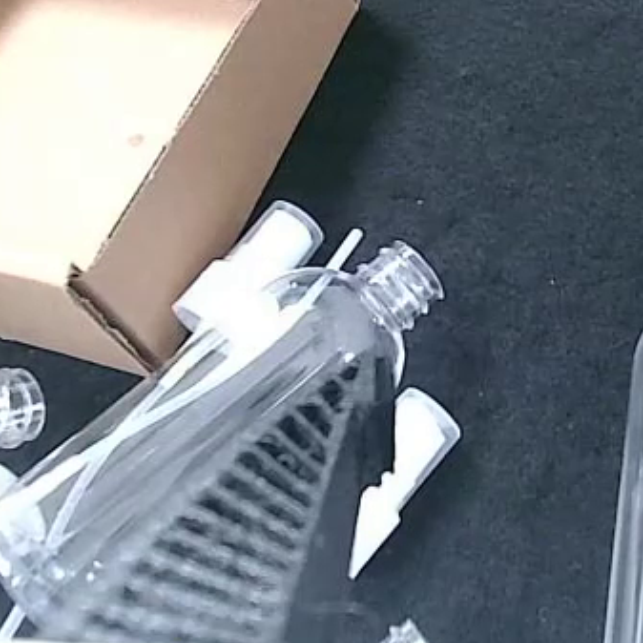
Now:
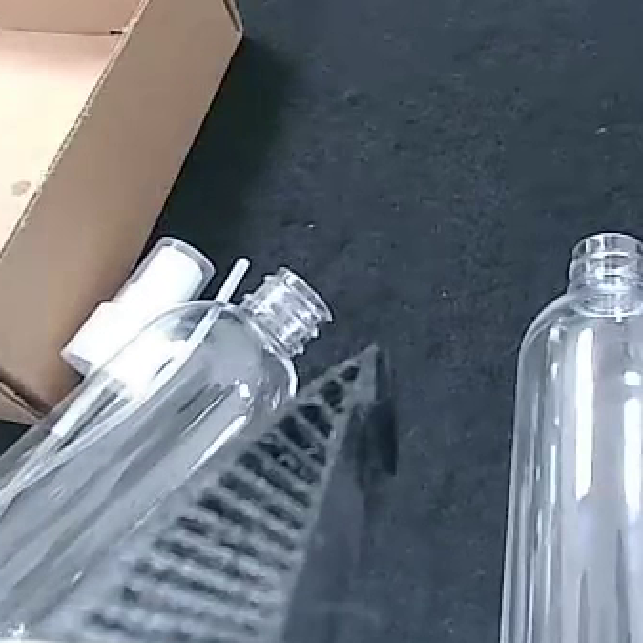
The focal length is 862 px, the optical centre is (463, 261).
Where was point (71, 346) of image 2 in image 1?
[183, 301]
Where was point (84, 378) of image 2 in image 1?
[193, 335]
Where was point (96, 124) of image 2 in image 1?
[224, 84]
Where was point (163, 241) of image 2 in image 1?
[276, 204]
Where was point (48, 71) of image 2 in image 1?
[166, 28]
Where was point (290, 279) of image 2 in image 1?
[407, 253]
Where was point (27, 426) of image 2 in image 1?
[138, 377]
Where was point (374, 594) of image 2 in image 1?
[469, 574]
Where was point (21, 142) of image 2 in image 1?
[138, 96]
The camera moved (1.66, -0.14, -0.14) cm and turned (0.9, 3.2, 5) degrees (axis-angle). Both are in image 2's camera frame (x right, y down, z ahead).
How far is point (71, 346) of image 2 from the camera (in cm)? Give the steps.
Match in image 1: (183, 301)
Lens distortion: small
Without the rotation = (183, 301) rotated by (-0.9, -3.2, -5) degrees = (134, 342)
Parallax in x = 134 - 71 = 63 px
Pixels from centre = 134 - 463 = -329 px
Depth = (focal length * move right - pixels from centre * move ahead) / parallax = (862 * 1.66 - (-329) * (-0.14)) / 63 = (1430.92 - 46.06) / 63 = 1384.86 / 63 = 22.0 cm
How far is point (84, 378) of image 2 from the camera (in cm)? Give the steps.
Match in image 1: (193, 335)
Lens distortion: small
Without the rotation = (193, 335) rotated by (-0.9, -3.2, -5) degrees = (147, 376)
Parallax in x = 147 - 84 = 63 px
Pixels from centre = 147 - 463 = -316 px
Depth = (focal length * move right - pixels from centre * move ahead) / parallax = (862 * 1.66 - (-316) * (-0.14)) / 63 = (1430.92 - 44.24) / 63 = 1386.68 / 63 = 22.0 cm
